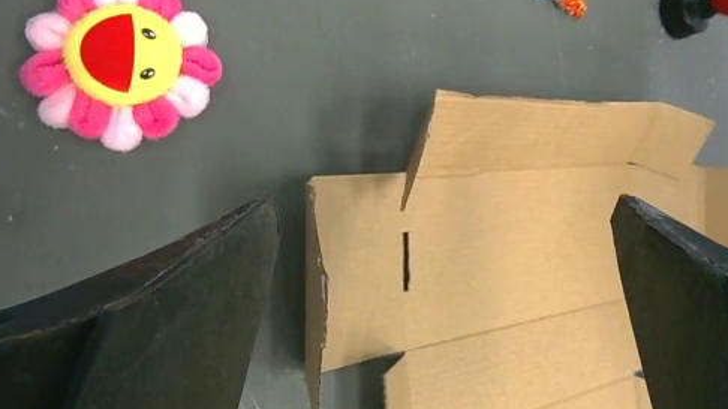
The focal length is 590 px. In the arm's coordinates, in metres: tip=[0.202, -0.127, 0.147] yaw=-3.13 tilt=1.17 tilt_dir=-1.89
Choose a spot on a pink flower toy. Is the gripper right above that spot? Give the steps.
Pink flower toy: pixel (120, 59)
Spot straight below the gripper: (255, 227)
Error right in the image ~ -0.062 m
Error up in the image ~ 0.060 m
Image right, in the arm's axes = (cos(yaw), sin(yaw)) = (cos(-3.13), sin(-3.13)) = (-1.000, -0.012)
Image up, in the arm's axes = (-sin(yaw), cos(yaw)) = (0.012, -1.000)
Move = error right * image right + error up * image up = -0.062 * (-1.000, -0.012) + 0.060 * (0.012, -1.000) = (0.063, -0.059) m
New position = tip + move = (0.202, -0.127) + (0.063, -0.059) = (0.265, -0.186) m
Length of the move = sqrt(0.063**2 + (-0.059)**2) = 0.086 m
Lined up (within 0.02 m)? 0.086 >= 0.02, so no
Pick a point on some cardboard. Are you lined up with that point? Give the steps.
Cardboard: pixel (550, 270)
Spot straight below the gripper: (255, 227)
Error right in the image ~ 0.180 m
Error up in the image ~ -0.021 m
Image right, in the arm's axes = (cos(yaw), sin(yaw)) = (cos(-3.13), sin(-3.13)) = (-1.000, -0.012)
Image up, in the arm's axes = (-sin(yaw), cos(yaw)) = (0.012, -1.000)
Move = error right * image right + error up * image up = 0.180 * (-1.000, -0.012) + (-0.021) * (0.012, -1.000) = (-0.180, 0.019) m
New position = tip + move = (0.202, -0.127) + (-0.180, 0.019) = (0.022, -0.108) m
Length of the move = sqrt((-0.180)**2 + 0.019**2) = 0.181 m
Lined up (within 0.02 m)? 0.181 >= 0.02, so no
